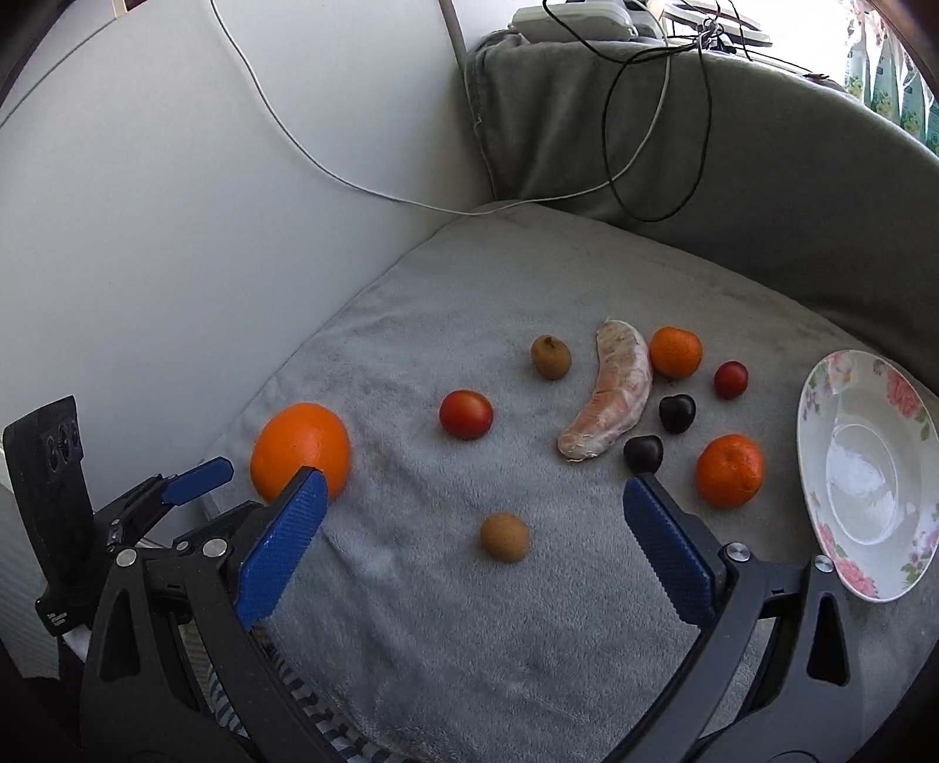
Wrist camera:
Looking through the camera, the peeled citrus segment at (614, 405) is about 8 inches away.
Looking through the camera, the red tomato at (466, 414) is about 9 inches away.
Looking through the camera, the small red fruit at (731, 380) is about 7 inches away.
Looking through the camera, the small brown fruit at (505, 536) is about 7 inches away.
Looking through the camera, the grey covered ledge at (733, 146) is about 8 inches away.
